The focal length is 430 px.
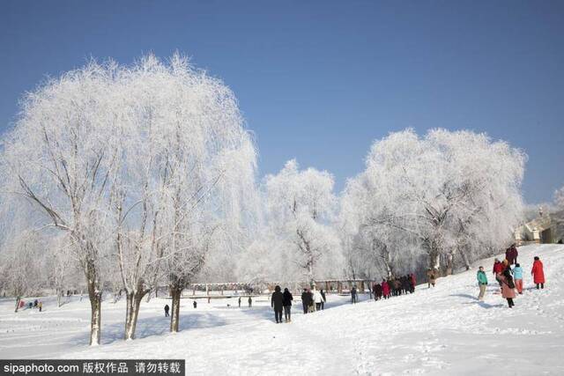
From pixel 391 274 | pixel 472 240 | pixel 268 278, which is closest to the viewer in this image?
pixel 472 240

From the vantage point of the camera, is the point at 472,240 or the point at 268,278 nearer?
the point at 472,240

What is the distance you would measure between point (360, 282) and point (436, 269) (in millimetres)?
28345

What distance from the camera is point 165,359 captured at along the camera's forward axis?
10242 millimetres

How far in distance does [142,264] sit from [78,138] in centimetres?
569

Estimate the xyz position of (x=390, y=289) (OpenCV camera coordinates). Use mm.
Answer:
(7906, 7362, 30906)

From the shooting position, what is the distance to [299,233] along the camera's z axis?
38.0 meters

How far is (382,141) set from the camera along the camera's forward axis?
36625 millimetres

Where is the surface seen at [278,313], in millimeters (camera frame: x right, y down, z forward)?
(-179, 5693, 19219)

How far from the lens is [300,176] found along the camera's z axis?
4062 centimetres

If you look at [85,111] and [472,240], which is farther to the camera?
[472,240]

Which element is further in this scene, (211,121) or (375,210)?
(375,210)

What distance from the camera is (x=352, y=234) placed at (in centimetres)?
3997

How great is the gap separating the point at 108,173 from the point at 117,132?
66.4 inches

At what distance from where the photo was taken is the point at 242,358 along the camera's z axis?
10664 mm

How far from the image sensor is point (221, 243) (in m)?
18.3

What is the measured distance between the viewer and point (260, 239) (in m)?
21.6

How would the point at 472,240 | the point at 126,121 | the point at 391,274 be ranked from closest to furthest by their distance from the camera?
the point at 126,121
the point at 472,240
the point at 391,274

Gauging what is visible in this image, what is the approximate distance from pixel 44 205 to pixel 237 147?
823cm

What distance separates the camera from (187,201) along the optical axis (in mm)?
17734

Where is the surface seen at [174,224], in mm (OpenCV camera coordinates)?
(-4373, 1499, 17234)

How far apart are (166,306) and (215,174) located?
2522cm

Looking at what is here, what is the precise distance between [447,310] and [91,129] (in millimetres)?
15655
